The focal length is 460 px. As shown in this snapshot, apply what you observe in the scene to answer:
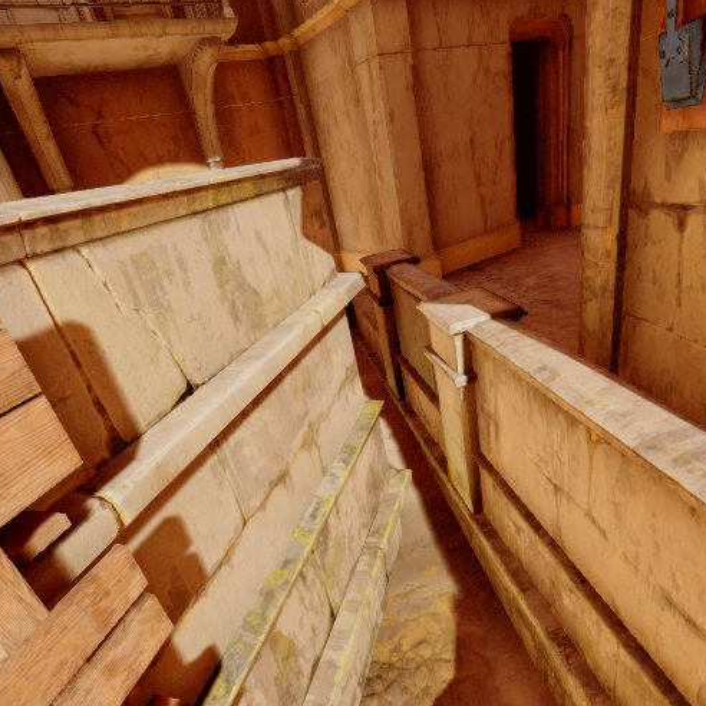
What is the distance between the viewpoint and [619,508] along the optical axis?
199cm

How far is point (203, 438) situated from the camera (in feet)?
6.54

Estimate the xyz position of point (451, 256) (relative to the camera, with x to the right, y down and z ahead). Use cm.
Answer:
(198, -188, 915)

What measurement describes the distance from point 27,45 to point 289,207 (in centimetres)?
594

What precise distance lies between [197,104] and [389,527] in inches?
328

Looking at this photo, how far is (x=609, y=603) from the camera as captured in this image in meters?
2.26

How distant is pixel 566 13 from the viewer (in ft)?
30.4

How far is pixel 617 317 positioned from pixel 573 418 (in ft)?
2.69

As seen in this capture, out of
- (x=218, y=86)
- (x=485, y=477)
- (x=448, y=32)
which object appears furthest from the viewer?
(x=218, y=86)

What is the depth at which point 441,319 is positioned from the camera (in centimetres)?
341

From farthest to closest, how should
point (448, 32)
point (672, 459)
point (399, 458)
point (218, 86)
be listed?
point (218, 86)
point (448, 32)
point (399, 458)
point (672, 459)

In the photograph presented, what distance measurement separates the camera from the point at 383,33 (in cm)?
732

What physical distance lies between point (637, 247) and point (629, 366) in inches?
27.7

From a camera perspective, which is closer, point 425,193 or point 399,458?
point 399,458

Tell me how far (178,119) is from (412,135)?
14.8 ft

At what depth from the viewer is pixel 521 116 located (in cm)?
1120

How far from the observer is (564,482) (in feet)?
8.00

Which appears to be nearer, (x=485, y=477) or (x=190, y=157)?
(x=485, y=477)

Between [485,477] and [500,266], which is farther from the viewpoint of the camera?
[500,266]

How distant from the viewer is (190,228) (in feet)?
7.46

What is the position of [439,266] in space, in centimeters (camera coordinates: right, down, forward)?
(169, -163, 885)

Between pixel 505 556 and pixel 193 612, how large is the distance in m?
2.43

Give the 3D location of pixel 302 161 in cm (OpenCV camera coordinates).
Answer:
(-34, -131, 331)
